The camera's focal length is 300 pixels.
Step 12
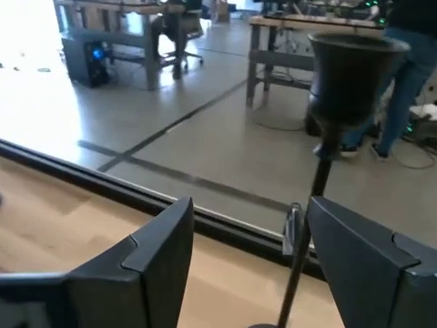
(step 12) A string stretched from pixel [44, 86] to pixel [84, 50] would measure 2 feet.
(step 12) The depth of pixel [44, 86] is 11 feet.
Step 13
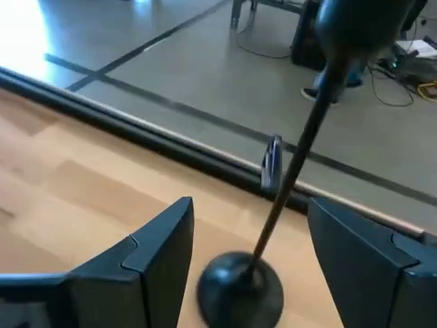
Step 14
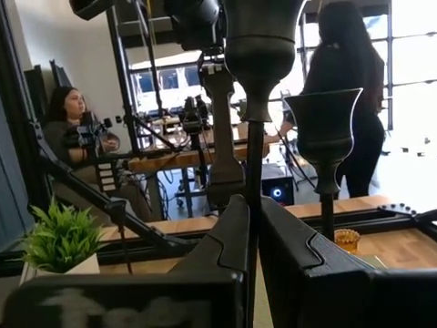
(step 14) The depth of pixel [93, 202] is 2 feet.
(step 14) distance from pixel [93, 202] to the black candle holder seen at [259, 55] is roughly 2 feet
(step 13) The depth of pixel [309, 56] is 8 feet.
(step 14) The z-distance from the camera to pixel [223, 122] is 2 feet.
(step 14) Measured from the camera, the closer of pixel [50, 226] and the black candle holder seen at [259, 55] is the black candle holder seen at [259, 55].
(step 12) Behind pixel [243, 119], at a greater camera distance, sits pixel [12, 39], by 4 feet.
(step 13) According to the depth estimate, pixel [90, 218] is 1 foot from the camera.
